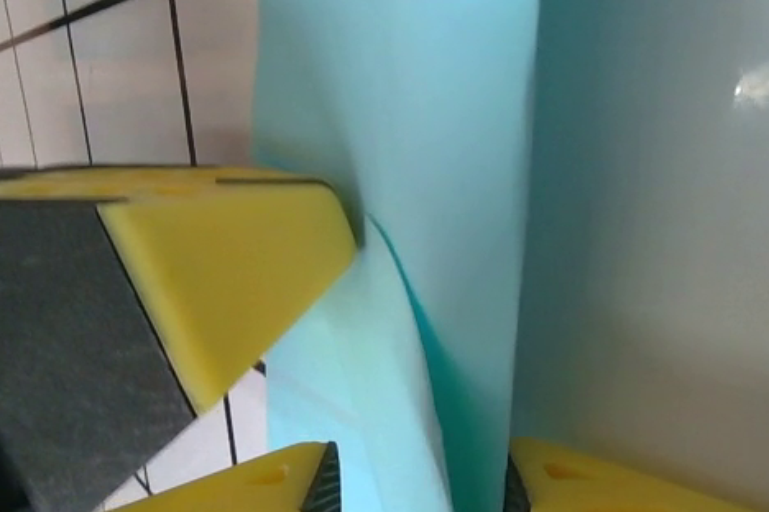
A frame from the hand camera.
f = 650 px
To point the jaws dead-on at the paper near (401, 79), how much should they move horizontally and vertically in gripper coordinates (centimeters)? 0.2 left, 4.8 up
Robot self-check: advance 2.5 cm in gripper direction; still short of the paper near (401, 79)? Yes.
